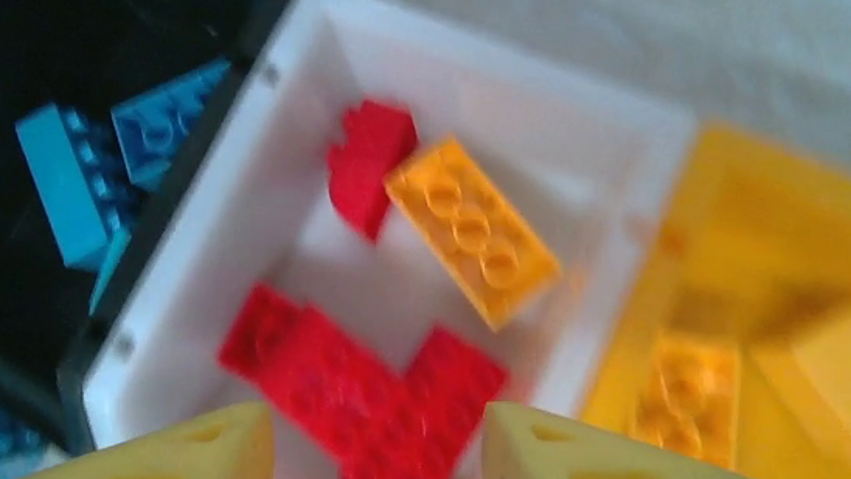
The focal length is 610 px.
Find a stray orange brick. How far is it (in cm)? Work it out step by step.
Pixel: (472, 229)
Endpoints: (415, 153), (529, 300)
Size in pixels = √((529 - 415)² + (300 - 153)²) = 186 px
Actual size ≈ 6.5 cm
Distance = focal length · actual size / size in pixels = 610 · 6.5 / 186 = 21.3 cm
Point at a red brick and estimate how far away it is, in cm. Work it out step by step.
Pixel: (368, 165)
Endpoints: (342, 217), (391, 105)
Size in pixels = √((391 - 342)² + (217 - 105)²) = 122 px
Actual size ≈ 4.5 cm
Distance = focal length · actual size / size in pixels = 610 · 4.5 / 122 = 22.5 cm
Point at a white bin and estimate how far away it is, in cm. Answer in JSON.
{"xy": [499, 76], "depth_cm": 17.8}
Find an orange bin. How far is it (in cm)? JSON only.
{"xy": [771, 241], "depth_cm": 18.8}
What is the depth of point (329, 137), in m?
0.231
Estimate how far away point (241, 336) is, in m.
0.218
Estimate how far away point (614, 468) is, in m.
0.070
